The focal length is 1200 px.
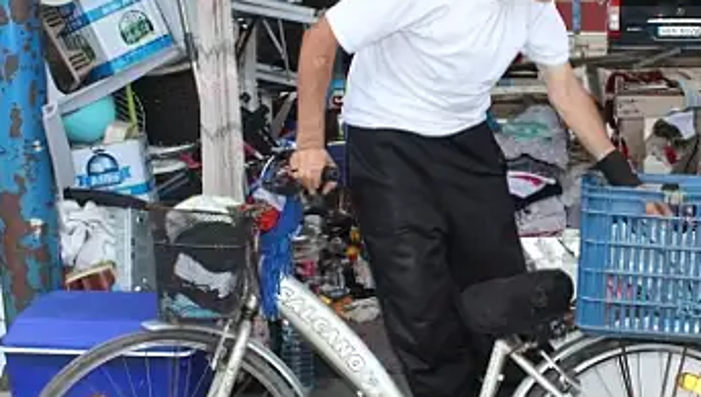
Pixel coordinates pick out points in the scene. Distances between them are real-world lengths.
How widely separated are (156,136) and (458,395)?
2042 millimetres

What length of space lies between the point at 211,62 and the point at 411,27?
1.08m

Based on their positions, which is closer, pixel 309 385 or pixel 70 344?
pixel 70 344

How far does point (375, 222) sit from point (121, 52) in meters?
1.69

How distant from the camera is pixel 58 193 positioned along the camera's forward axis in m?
4.34

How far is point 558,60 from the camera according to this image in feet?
11.1

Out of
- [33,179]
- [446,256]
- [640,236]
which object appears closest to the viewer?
[640,236]

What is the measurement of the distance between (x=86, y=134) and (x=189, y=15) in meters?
0.61

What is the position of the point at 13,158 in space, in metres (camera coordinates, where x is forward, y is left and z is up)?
(4.15, 1.13, 0.14)

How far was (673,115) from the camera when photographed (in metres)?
5.51

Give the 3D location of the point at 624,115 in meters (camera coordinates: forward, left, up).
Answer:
(6.10, -1.42, 0.43)

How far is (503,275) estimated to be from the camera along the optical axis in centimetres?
344

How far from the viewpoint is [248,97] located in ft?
17.1

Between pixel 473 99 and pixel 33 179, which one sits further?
pixel 33 179

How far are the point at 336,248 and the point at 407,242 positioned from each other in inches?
48.2

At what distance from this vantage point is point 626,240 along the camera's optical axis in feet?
9.60

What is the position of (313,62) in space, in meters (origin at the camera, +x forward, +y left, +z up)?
(3.09, 0.09, 0.35)

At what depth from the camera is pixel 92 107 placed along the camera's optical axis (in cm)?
458

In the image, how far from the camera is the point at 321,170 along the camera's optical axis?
312 cm

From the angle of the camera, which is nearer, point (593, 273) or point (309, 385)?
point (593, 273)

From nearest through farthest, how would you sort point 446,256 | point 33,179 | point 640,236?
point 640,236 → point 446,256 → point 33,179

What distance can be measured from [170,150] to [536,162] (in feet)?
5.49

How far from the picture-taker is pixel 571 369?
309 cm
